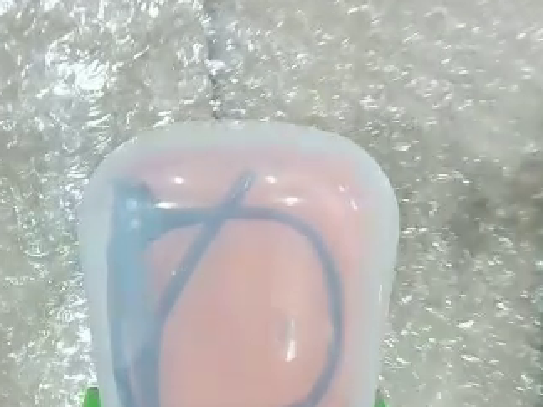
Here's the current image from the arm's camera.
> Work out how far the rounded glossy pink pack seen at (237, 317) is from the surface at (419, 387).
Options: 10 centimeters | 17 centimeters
10 centimeters
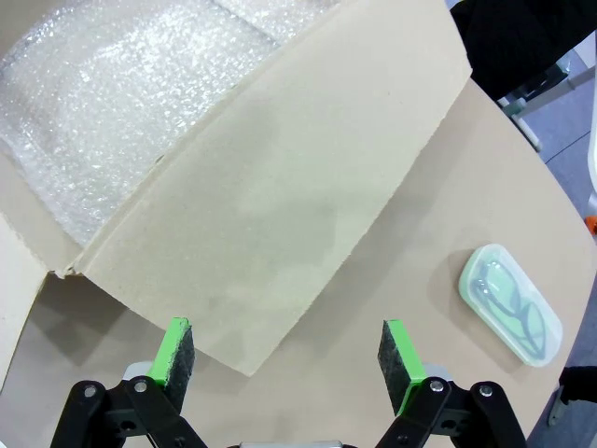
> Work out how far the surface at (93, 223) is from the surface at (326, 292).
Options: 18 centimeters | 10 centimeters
18 centimeters
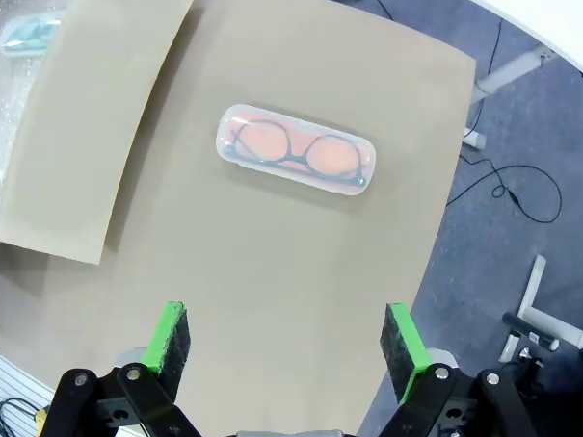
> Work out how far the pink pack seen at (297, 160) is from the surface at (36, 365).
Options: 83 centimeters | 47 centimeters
47 centimeters
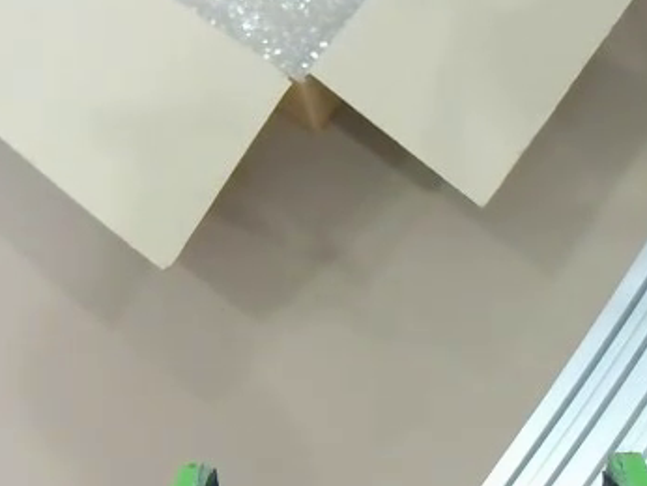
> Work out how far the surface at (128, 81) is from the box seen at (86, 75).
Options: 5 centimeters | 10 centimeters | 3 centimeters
3 centimeters
